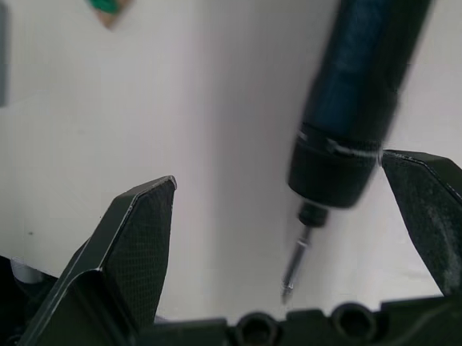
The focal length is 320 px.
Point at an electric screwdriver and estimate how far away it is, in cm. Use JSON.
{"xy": [351, 105], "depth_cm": 12.8}
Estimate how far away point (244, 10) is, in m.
0.17
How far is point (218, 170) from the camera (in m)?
0.19
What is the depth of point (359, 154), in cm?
13.3
